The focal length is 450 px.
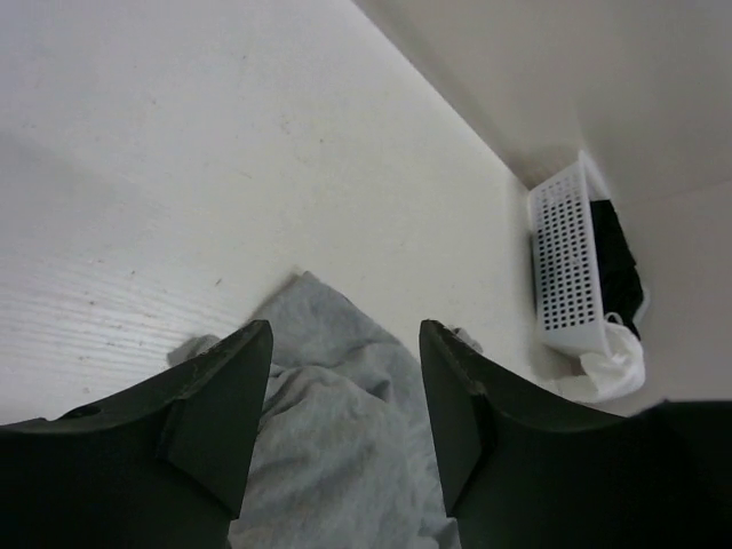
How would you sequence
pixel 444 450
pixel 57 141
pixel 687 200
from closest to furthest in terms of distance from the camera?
pixel 444 450
pixel 57 141
pixel 687 200

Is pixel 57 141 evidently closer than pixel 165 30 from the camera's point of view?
Yes

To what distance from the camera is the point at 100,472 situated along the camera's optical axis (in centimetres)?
5.4

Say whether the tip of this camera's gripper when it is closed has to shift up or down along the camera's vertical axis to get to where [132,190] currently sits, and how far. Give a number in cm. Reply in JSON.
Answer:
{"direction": "up", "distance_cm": 7.1}

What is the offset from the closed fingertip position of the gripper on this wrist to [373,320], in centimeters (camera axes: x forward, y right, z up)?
(25.5, 1.9, -2.0)

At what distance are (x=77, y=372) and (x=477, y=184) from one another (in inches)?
21.63

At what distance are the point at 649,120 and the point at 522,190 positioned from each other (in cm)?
20.5

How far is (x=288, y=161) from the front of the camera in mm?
368

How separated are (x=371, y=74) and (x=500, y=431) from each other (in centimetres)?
48.7

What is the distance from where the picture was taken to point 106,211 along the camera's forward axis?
253mm

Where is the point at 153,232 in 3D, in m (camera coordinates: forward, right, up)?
(0.271, -0.124, 0.029)

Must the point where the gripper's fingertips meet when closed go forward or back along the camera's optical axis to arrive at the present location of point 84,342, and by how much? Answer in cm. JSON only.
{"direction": "forward", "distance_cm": 8.2}

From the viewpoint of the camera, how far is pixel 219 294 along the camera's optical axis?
0.296 m

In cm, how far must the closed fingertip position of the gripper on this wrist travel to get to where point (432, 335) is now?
3.5

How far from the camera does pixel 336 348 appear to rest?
0.366 metres

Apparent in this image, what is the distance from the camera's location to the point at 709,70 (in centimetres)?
55.9

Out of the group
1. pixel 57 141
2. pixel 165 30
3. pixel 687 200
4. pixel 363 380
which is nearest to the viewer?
pixel 57 141

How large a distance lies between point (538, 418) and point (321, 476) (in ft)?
0.909

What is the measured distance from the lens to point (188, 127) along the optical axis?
30.2cm

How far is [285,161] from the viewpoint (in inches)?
14.35

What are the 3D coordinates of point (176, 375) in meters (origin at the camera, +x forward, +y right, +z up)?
(0.095, -0.039, -0.020)

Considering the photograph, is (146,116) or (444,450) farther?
(146,116)

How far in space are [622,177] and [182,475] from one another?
0.900m

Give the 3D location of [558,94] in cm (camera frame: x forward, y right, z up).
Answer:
(62.3, 28.3, 26.3)

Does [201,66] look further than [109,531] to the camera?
Yes

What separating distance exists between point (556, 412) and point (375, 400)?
31.9 centimetres

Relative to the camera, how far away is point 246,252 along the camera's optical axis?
0.319 m
